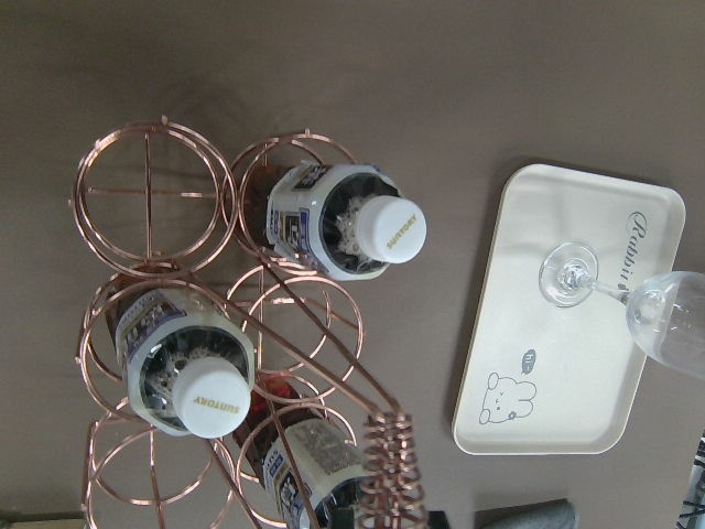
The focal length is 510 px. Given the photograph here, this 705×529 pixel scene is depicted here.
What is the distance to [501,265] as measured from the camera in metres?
0.512

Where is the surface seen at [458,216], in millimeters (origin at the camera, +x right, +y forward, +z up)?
(101, 489, 49)

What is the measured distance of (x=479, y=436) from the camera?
55.6 cm

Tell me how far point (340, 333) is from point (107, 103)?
0.275 metres

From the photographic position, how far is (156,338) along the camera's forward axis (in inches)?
10.57

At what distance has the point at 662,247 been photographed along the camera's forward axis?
557 mm

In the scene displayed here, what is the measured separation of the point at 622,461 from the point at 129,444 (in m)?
0.558

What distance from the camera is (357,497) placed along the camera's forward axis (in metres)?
0.287

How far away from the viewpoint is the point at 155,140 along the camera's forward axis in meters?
0.406

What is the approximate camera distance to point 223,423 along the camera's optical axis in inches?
9.66

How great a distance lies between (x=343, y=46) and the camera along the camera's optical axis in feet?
1.398

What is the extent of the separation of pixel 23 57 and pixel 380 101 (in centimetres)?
27.4

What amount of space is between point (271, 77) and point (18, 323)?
0.935 ft

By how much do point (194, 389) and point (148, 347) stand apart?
46 mm

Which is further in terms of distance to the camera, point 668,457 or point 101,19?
point 668,457

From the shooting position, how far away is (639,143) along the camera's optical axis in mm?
522

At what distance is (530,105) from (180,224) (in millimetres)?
336

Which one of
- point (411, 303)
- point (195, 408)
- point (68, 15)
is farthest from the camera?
point (411, 303)

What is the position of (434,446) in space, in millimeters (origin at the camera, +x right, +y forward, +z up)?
(87, 544, -190)

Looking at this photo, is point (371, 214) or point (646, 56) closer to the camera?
point (371, 214)

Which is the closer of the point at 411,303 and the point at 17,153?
the point at 17,153

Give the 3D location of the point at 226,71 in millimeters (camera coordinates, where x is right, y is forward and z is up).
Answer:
(-101, 407, 156)

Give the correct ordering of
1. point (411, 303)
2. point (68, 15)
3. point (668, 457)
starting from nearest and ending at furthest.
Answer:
point (68, 15) < point (411, 303) < point (668, 457)
